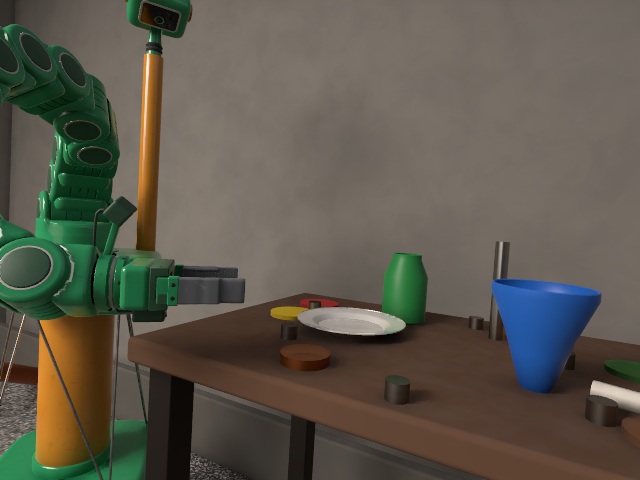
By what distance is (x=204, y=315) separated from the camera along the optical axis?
1.834m

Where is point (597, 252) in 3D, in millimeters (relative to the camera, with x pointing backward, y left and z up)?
(-1122, -802, -36)

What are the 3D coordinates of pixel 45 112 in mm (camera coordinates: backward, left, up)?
(-717, 507, 235)

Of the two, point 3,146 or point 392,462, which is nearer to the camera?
point 392,462

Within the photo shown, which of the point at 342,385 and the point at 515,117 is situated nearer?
the point at 342,385

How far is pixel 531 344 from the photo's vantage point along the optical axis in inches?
18.34

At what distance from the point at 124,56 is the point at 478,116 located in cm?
186.7

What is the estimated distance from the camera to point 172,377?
1.947 feet

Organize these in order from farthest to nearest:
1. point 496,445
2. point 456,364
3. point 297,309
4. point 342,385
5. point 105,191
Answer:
point 105,191, point 297,309, point 456,364, point 342,385, point 496,445

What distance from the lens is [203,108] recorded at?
1.828 m

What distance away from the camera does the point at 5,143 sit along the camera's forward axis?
261.8 centimetres

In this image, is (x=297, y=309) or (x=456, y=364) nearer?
(x=456, y=364)

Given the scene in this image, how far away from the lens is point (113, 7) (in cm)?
213.2

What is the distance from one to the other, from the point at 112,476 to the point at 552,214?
1418mm

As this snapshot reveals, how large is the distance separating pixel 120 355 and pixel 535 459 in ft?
7.335

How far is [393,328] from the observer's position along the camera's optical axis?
685 mm

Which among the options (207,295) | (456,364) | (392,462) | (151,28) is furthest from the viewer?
(392,462)

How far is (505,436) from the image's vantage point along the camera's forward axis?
0.371 m

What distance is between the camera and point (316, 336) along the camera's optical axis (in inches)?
26.13

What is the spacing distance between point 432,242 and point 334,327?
2.433 ft

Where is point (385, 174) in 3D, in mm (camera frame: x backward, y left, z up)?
(-1417, -239, 239)

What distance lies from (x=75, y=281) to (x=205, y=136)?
1.526m

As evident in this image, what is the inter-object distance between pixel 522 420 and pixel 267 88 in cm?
156.7
